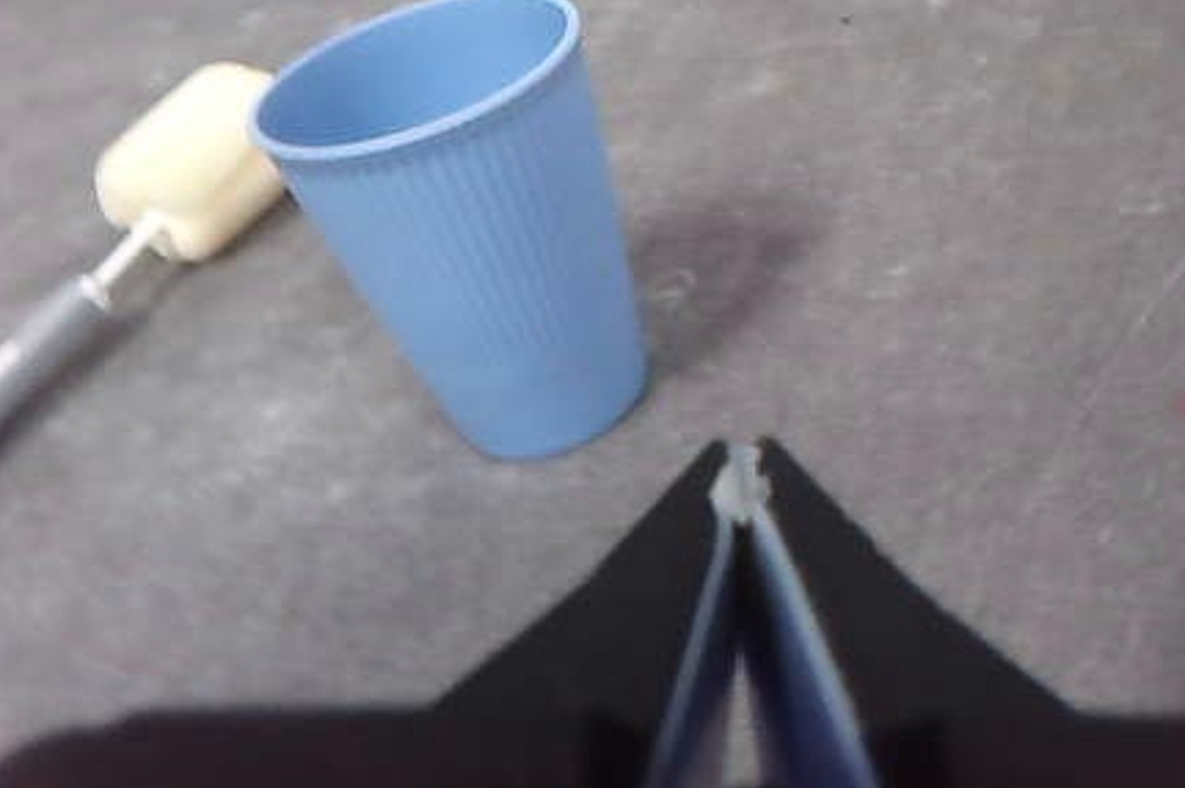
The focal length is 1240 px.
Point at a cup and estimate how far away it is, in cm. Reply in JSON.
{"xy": [436, 144], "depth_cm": 26.3}
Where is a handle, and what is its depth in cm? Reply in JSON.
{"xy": [70, 318], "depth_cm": 41.8}
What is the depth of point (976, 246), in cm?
36.5
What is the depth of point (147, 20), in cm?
75.0
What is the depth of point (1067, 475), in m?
0.283
